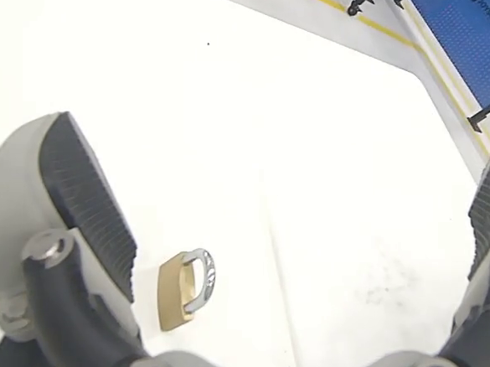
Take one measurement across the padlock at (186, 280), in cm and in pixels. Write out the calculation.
Real size ~ 4.4 cm
Opposite edges: (186, 251), (186, 323)
Apparent size = 323 - 251 = 72 px
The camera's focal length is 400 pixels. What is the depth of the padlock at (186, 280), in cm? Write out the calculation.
Distance = focal length * real size / apparent size = 400 * 4.4 / 72 = 24.4 cm
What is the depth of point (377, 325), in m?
0.399
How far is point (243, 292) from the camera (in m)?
0.321
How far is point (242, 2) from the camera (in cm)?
201.9
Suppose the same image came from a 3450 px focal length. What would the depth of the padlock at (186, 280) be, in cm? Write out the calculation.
Distance = focal length * real size / apparent size = 3450 * 4.4 / 72 = 210.8 cm
